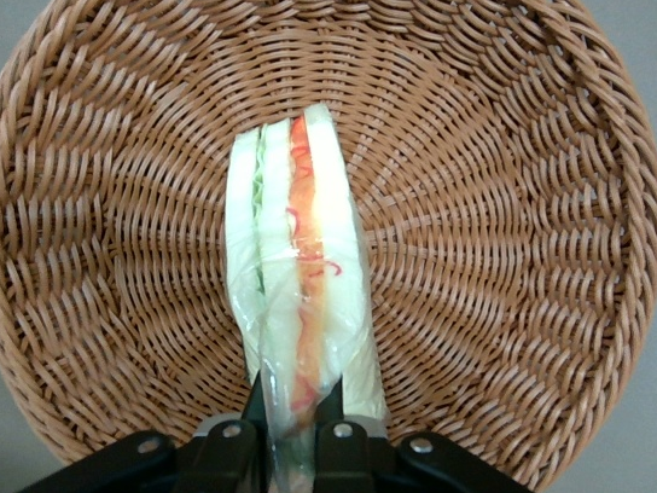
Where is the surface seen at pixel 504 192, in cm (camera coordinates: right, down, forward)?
(8.8, -2.7, 23.3)

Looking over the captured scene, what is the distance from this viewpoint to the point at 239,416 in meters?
0.13

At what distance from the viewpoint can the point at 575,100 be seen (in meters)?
0.20

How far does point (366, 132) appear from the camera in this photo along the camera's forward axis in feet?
0.76

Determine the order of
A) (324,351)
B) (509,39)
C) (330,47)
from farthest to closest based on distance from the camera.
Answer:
(330,47) > (509,39) > (324,351)

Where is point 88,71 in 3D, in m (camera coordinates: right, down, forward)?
(-0.104, -0.076, 0.203)

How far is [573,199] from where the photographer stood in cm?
21.4

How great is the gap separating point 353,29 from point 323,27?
15 millimetres

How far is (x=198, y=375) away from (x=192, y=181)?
0.10 m

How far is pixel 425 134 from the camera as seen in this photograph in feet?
0.76

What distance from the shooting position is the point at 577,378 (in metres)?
0.21

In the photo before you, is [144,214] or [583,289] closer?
[583,289]

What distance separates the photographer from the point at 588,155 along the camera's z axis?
0.20 m

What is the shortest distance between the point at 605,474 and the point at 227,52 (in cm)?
31.2

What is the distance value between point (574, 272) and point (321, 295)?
5.26 inches

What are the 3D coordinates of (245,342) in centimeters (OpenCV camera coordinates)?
(-2.7, 3.2, 15.5)

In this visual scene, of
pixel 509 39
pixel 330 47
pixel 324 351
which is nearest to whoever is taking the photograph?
pixel 324 351

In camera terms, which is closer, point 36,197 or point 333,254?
point 333,254

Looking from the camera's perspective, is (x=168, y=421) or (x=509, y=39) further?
(x=168, y=421)

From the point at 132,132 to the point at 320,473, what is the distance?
0.641ft

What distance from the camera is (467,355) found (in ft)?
0.80

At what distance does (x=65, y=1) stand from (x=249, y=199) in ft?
0.35

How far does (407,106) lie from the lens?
230mm
